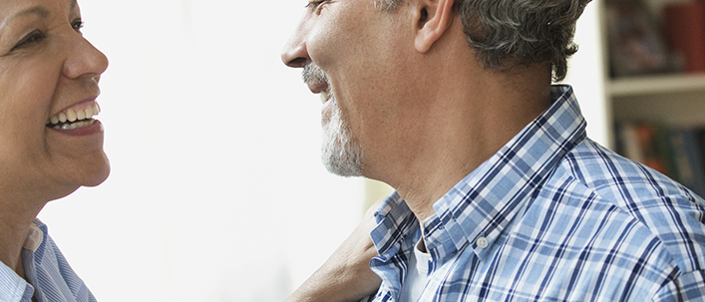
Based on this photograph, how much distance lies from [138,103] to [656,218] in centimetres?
240

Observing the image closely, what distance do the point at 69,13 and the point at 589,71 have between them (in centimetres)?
213

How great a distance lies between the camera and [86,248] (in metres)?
3.29

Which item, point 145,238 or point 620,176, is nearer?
point 620,176

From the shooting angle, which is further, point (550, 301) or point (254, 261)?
point (254, 261)

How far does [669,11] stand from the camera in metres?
3.32

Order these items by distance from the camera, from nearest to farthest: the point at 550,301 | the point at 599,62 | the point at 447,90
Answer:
the point at 550,301 < the point at 447,90 < the point at 599,62

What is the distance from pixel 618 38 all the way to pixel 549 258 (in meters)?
2.25

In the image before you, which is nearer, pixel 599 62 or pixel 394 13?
pixel 394 13

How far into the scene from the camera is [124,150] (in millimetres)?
3274

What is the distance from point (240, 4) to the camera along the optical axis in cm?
329

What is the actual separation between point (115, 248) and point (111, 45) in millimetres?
621

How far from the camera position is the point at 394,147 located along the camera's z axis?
138cm

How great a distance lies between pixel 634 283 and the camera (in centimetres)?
107

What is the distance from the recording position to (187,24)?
129 inches

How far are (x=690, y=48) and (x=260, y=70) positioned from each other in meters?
1.32

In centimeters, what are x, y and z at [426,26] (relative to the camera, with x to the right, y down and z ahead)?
(9, -16, 134)

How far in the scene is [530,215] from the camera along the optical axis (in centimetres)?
124

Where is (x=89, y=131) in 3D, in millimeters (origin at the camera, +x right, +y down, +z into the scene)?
(-349, -27, 1429)

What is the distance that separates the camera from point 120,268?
330 centimetres

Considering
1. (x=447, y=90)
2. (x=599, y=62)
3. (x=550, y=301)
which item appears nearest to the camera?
(x=550, y=301)

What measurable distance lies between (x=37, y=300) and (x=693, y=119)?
2.50 meters

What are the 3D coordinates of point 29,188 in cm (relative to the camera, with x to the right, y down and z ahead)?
(-42, 5, 139)
